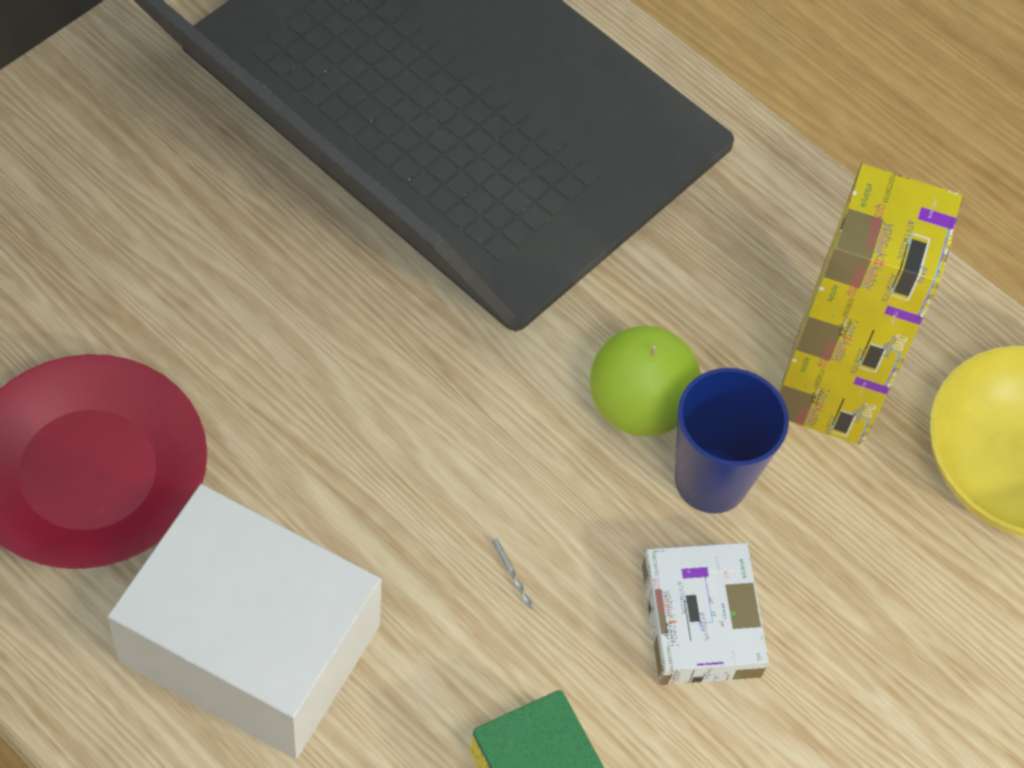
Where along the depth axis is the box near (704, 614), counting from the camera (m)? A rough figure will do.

about 1.3 m

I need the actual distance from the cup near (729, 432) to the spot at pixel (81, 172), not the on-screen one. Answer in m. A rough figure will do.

about 0.5 m

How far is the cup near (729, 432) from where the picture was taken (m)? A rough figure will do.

about 1.4 m

